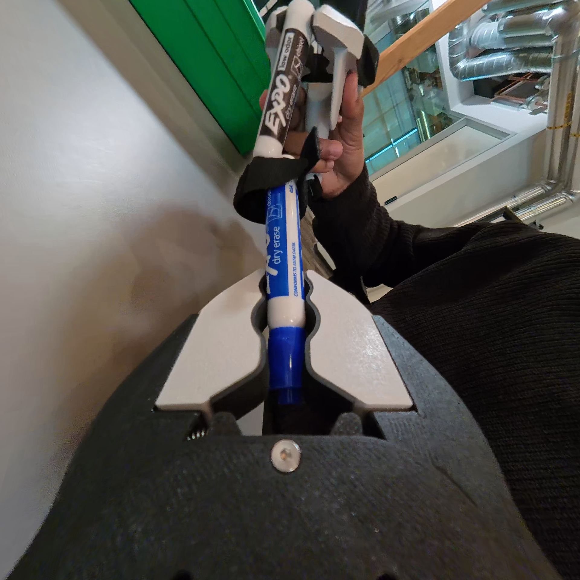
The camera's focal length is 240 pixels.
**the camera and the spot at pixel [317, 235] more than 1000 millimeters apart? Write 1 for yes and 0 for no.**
0

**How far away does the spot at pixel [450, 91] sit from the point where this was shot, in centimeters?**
338.3 centimeters

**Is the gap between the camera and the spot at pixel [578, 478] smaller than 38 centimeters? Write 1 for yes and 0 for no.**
1

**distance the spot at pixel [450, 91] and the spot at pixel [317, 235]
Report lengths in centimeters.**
450.3 centimeters

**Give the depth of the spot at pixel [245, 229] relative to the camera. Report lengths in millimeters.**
275 millimeters

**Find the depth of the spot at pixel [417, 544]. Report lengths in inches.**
1.5 inches

